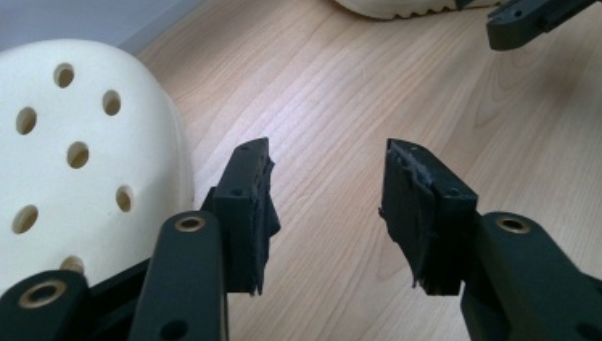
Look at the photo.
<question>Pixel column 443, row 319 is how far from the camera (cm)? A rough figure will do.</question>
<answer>18 cm or so.</answer>
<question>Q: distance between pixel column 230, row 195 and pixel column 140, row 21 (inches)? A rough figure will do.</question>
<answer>I'd say 7 in.</answer>
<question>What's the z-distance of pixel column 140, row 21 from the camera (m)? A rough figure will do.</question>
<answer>Approximately 0.20 m.</answer>
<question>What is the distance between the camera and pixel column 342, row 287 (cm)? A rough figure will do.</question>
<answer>Close to 17 cm.</answer>
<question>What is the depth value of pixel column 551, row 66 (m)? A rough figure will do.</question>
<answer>The depth is 0.28 m.</answer>
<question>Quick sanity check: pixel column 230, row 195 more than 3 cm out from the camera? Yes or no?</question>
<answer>yes</answer>
